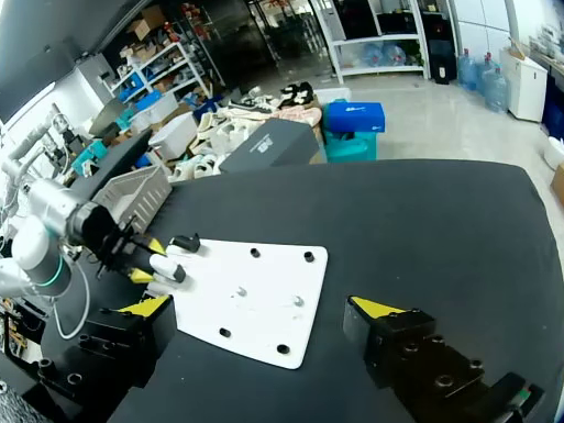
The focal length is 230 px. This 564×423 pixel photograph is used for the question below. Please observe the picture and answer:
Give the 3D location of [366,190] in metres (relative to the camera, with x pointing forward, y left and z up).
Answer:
(0.350, -0.135, 0.033)

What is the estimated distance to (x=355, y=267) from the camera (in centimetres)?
27.4

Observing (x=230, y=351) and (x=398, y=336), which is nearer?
(x=398, y=336)

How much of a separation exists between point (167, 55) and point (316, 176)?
3960 mm

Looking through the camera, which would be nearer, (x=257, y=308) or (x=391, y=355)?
(x=391, y=355)

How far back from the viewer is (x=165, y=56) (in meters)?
2.855

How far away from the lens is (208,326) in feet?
0.896

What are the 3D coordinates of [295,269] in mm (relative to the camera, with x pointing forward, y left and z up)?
(293, -18, -75)

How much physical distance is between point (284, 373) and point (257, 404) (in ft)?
0.168

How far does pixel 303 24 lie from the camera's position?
2948mm

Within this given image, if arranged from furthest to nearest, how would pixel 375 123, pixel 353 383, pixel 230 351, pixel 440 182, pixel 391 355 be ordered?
pixel 375 123
pixel 440 182
pixel 230 351
pixel 353 383
pixel 391 355

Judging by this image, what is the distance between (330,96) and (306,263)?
1.521 metres

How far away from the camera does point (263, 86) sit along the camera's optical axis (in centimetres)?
348.7

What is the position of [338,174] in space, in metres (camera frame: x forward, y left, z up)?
(0.396, -0.099, 0.065)

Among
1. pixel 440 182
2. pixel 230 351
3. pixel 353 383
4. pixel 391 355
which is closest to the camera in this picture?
pixel 391 355

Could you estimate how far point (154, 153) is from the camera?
1.465m

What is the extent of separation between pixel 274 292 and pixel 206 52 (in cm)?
383.7

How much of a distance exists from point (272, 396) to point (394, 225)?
0.263 metres

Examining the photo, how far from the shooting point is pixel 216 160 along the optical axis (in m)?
1.015

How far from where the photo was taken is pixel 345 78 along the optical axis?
2.722 meters

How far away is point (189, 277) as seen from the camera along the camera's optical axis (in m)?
0.341

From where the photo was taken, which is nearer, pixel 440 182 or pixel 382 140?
pixel 440 182

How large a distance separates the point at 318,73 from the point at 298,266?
374.7cm
